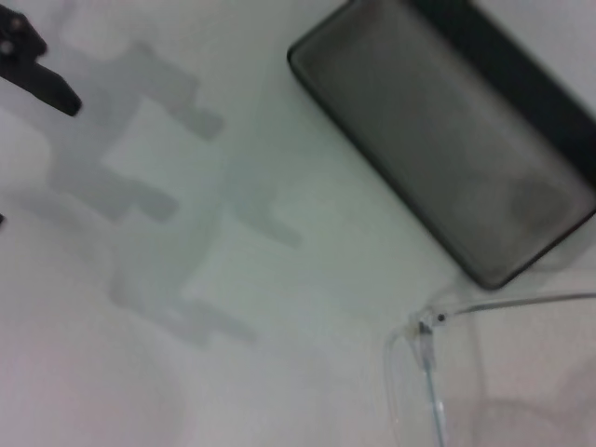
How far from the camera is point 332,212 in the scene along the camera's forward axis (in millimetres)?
305

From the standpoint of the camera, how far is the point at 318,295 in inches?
11.51

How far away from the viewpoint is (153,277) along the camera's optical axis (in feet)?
1.030

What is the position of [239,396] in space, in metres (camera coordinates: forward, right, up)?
(0.284, -0.032, -0.086)

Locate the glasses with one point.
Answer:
(430, 328)

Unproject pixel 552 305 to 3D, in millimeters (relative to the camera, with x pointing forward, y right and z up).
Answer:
(270, 118, -38)

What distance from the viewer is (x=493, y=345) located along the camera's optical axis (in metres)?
0.270

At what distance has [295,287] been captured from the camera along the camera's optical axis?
0.971 ft

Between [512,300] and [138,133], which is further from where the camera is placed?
[138,133]

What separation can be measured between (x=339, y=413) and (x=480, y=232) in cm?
11.3

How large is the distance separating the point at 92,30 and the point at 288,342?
24.6 centimetres

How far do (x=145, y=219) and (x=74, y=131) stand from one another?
83mm

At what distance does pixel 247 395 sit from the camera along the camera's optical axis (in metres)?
0.283

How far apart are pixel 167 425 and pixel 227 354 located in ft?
0.149

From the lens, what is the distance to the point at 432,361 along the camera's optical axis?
10.71 inches

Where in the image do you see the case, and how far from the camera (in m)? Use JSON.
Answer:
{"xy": [447, 158], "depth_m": 0.296}

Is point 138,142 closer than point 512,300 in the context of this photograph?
No

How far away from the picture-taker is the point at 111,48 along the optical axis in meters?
0.369
